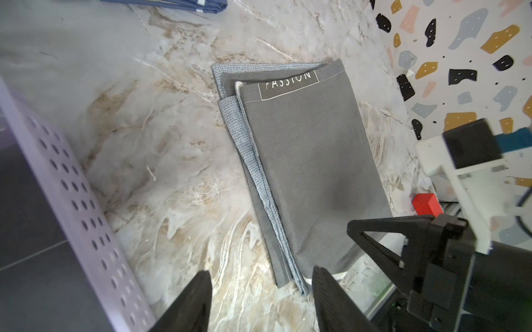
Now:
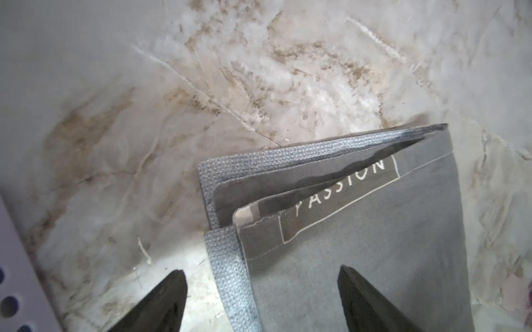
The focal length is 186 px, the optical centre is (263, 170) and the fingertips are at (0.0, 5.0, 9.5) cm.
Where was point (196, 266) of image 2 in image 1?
[184, 181]
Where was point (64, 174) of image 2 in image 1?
[99, 128]
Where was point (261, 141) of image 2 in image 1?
[215, 107]
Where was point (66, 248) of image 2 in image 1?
[103, 171]
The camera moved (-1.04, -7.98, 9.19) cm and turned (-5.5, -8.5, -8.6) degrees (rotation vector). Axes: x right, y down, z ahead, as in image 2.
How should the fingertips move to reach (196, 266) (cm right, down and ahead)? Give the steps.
In image 1: (184, 181)
Lens distortion: small
With the camera's turn undone = (184, 181) rotated by (5.5, 8.5, 8.6) degrees = (215, 154)
Parallax in y = 154 - 266 = -112 px
Pixels from centre = 154 - 170 = -16 px
Depth = (focal length * move down - pixels from centre * move ahead) / parallax = (186 * (-7.98) - (-16) * 9.19) / (-112) = (-1484.28 - (-147.04)) / (-112) = -1337.24 / (-112) = 11.9 cm
Right of the camera: about -4.3 cm
Down from the camera: about 5.7 cm
Offset = (right, down, depth) - fingertips = (-4.3, 5.7, 11.9) - (0.0, 5.0, 9.5) = (-4.3, 0.7, 2.4) cm
If I closed now, would that point be between the fingertips? no
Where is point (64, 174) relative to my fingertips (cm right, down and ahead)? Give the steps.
In image 1: (99, 128)
Lens distortion: small
With the camera's turn undone = (99, 128) rotated by (5.5, 8.5, 8.6) degrees = (147, 94)
Parallax in x = 147 - 64 = 83 px
Pixels from centre = 147 - 263 = -116 px
Depth = (focal length * move right - pixels from centre * move ahead) / parallax = (186 * (-1.04) - (-116) * 9.19) / 83 = (-193.44 - (-1066.04)) / 83 = 872.6 / 83 = 10.5 cm
Right of the camera = (x - centre x) * depth / focal length = (64 - 263) * 10.5 / 186 = -11.2 cm
Down from the camera = (y - centre y) * depth / focal length = (174 - 170) * 10.5 / 186 = 0.2 cm
Offset = (right, down, depth) - fingertips = (-11.2, 0.2, 10.5) - (0.0, 5.0, 9.5) = (-11.2, -4.8, 1.0) cm
If I closed now, would that point be between the fingertips? no
